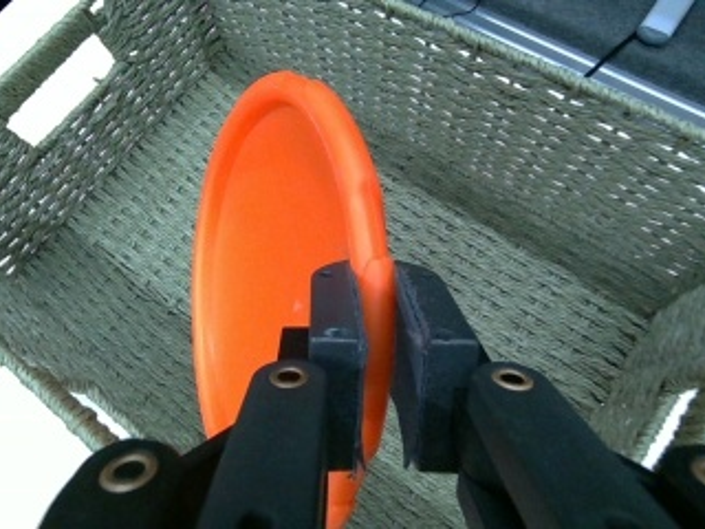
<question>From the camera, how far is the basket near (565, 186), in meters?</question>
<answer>About 0.292 meters.</answer>
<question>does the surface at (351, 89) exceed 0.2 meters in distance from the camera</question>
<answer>Yes.</answer>
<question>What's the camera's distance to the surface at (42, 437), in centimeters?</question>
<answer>About 31.0 centimeters.</answer>
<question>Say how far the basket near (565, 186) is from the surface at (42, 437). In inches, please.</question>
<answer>About 14.7 inches.</answer>
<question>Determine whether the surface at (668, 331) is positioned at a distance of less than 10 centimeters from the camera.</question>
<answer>No.</answer>
